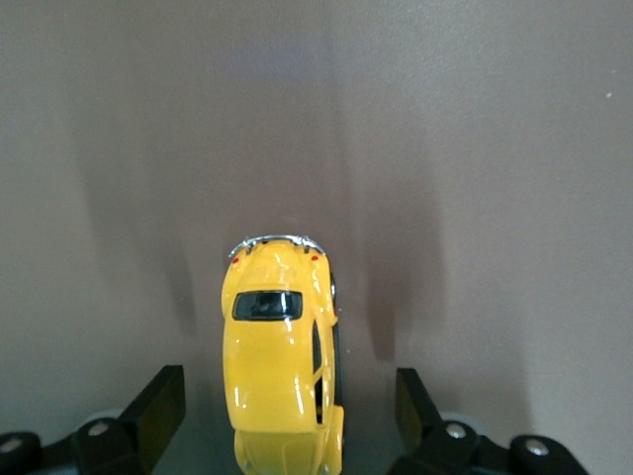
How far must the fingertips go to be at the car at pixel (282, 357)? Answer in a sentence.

Measured at the fingertips, my distance to the car at pixel (282, 357) is 3.5 centimeters.

